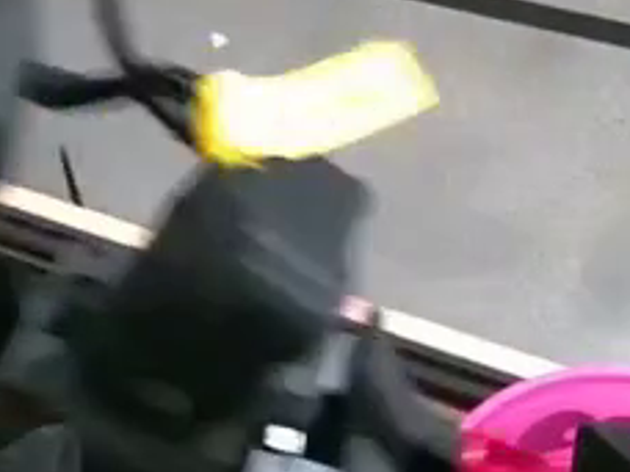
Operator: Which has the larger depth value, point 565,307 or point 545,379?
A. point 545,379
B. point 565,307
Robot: B.
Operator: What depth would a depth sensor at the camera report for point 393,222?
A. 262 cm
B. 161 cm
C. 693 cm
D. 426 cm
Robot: B.
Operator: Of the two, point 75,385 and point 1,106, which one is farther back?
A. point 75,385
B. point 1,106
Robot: A.
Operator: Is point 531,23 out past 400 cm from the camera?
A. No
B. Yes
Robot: A.
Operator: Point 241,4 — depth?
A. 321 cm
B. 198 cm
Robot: B.
